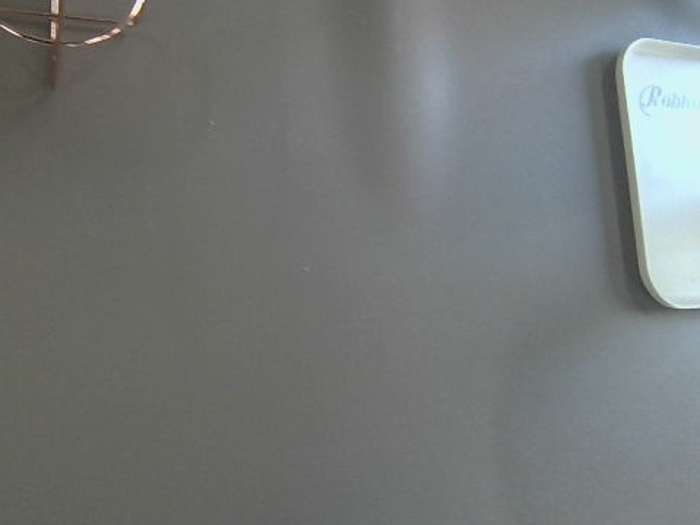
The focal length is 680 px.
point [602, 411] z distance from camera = 50.6 centimeters
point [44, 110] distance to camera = 36.9 centimeters
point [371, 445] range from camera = 42.5 centimeters
